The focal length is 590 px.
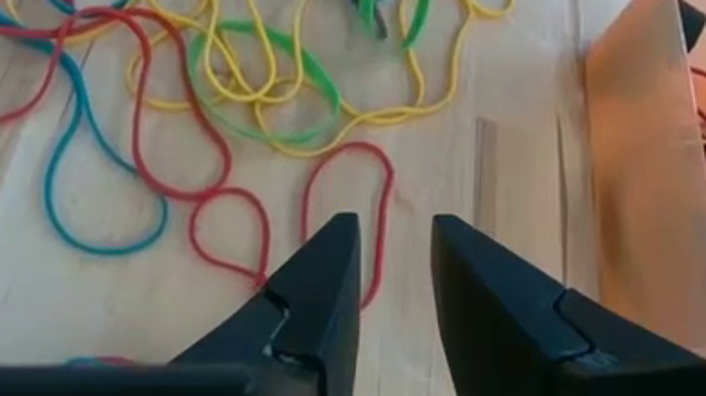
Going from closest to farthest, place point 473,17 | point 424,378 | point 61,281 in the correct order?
point 61,281 < point 424,378 < point 473,17

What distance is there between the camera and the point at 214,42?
9.43 inches

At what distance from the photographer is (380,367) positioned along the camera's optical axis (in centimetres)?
22.3

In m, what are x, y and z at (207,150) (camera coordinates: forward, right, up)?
(0.226, -0.056, 0.018)

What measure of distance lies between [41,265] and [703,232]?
225 millimetres

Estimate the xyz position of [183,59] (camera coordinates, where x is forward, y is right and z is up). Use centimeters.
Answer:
(23.3, -6.8, 5.6)

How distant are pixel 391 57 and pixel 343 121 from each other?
4.2 cm

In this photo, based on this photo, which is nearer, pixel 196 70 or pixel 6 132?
pixel 6 132

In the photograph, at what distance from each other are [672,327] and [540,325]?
179mm

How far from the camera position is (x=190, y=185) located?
0.22 metres

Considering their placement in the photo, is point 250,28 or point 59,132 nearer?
point 59,132

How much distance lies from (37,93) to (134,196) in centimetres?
5.1

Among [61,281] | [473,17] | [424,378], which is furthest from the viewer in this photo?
[473,17]

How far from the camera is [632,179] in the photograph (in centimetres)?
25.3

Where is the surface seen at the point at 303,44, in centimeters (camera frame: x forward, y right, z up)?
(25.3, -2.1, 6.6)

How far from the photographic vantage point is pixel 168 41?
0.23 meters

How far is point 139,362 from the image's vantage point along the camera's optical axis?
0.20 metres

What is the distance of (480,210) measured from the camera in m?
0.26

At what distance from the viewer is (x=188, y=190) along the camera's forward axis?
0.720 feet

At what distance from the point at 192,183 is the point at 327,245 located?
0.14 m

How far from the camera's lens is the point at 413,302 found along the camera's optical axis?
234mm

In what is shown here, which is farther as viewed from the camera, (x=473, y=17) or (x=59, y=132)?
(x=473, y=17)

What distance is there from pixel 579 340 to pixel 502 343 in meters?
0.01
